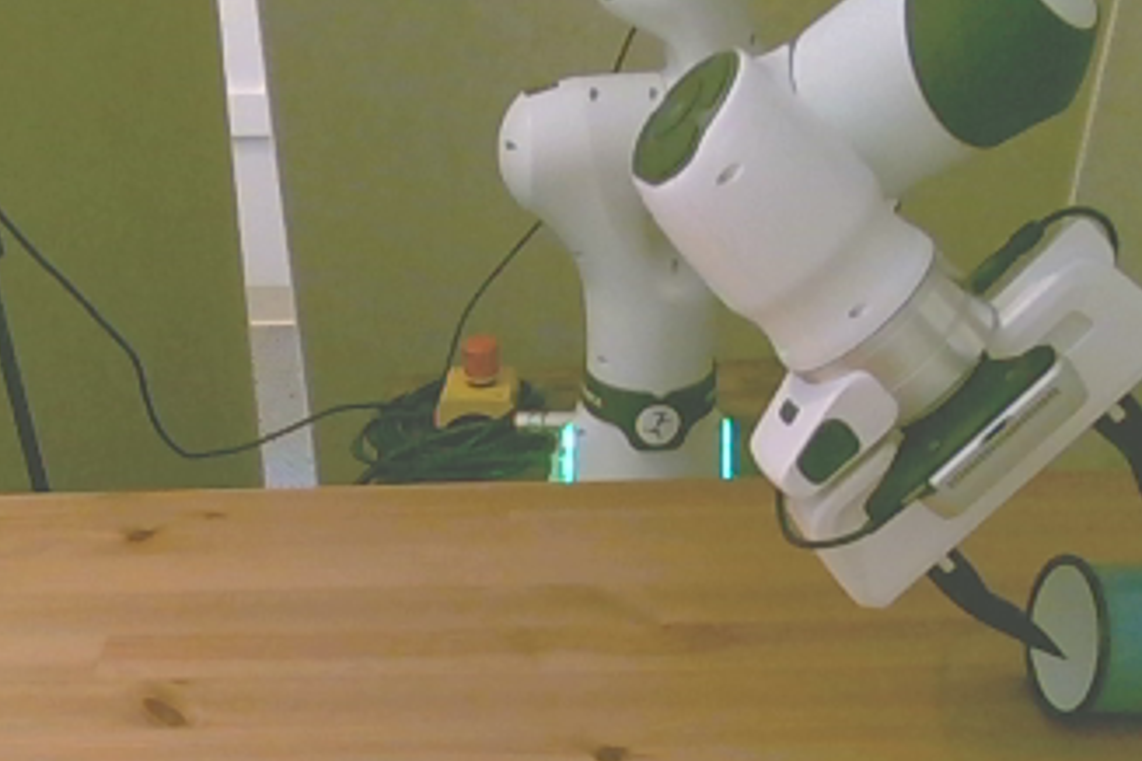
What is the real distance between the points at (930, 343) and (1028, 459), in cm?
9.5
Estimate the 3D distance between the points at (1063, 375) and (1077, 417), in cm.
2.3
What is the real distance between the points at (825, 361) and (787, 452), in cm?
4.7
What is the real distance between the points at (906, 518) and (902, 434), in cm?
4.3
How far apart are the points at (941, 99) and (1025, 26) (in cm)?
4.3
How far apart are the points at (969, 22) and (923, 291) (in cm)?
11.1
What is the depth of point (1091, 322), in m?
0.64
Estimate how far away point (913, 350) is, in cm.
61.5
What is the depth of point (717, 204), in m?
0.59
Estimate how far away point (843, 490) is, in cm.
65.7
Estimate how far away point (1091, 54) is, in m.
0.59
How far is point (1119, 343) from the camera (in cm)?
64.5
